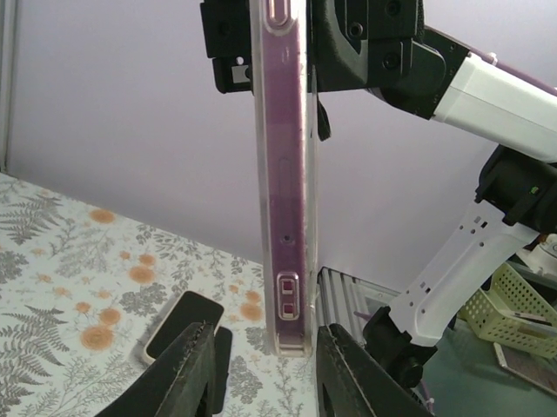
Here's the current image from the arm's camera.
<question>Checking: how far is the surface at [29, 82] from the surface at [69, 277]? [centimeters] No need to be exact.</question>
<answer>around 40cm</answer>
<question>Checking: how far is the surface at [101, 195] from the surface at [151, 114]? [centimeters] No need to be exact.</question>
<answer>around 22cm</answer>
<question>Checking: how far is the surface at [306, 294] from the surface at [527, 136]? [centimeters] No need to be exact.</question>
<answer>around 35cm</answer>
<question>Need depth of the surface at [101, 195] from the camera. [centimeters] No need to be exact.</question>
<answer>around 78cm</answer>
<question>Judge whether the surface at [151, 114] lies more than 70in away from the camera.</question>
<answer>no</answer>
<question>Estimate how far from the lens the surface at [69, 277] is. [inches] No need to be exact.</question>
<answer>around 22in</answer>
